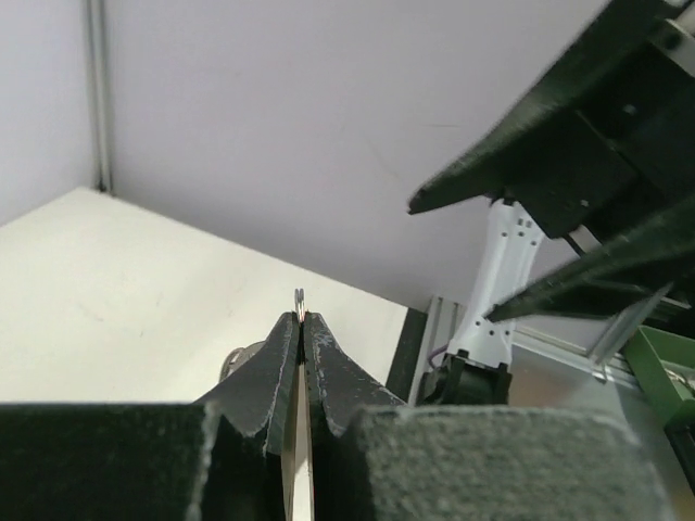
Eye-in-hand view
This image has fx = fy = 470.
Seen from the camera, the surface at (x=658, y=154) lies at a depth of 0.201 m.
The surface at (x=680, y=91) has a depth from the camera of 0.195 m.
The surface at (x=483, y=164) has a depth from the camera of 0.207 m.
The photo places the surface at (x=275, y=212) at a depth of 0.876 m.
Along the camera's viewing axis, the surface at (x=191, y=215) is 0.928 m out.
From where the picture was taken, the surface at (x=561, y=333) is about 0.845 m away.
The distance from the camera to the surface at (x=77, y=43) is 0.770 m.
The straight-line distance between the surface at (x=483, y=164) and the surface at (x=561, y=333) is 0.731 m.
